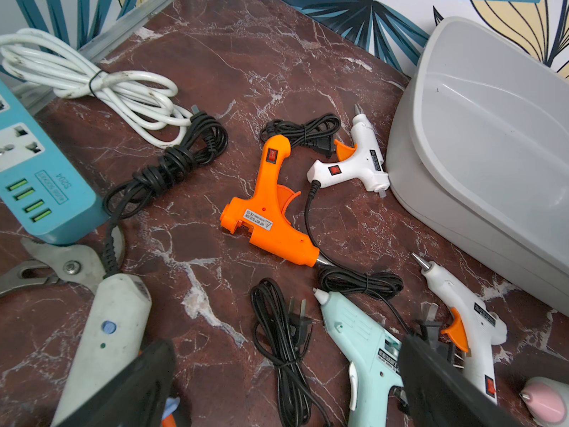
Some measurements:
Picture a shutter sliding down over the image from the top. Which gets covered first: the white glue gun @ (361, 161) or the hot melt glue gun @ (368, 346)?
=> the white glue gun
Looking from the bottom of the picture upward, is the hot melt glue gun @ (368, 346) seen earlier than the white glue gun @ (361, 161)?
=> yes
